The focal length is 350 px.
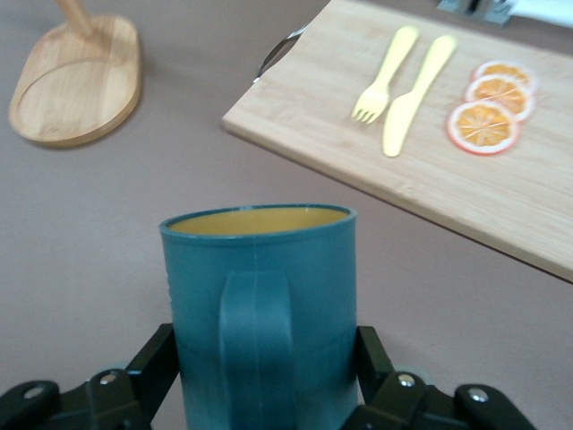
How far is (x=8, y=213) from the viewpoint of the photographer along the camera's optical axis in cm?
31.5

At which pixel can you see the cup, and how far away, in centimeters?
(260, 309), 9.8 centimeters

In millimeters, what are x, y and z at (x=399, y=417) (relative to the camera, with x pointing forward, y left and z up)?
(87, -28, -50)

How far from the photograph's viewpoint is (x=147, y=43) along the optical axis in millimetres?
431

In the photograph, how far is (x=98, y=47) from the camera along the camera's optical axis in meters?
0.41

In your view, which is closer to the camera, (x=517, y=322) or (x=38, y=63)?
(x=517, y=322)

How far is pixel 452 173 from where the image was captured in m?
0.29

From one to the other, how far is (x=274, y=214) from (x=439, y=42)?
314 millimetres

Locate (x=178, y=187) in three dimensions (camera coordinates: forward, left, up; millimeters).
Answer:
(318, 101, 29)

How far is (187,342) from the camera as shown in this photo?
0.12 metres

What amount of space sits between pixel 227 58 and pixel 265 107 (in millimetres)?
117

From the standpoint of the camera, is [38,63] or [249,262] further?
[38,63]

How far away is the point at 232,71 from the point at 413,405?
38.5cm

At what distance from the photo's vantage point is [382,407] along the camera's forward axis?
0.304 ft

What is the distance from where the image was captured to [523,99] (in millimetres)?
316

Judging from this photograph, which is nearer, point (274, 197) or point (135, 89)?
point (274, 197)

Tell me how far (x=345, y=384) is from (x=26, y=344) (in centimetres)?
25.0

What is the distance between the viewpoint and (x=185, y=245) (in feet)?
0.38
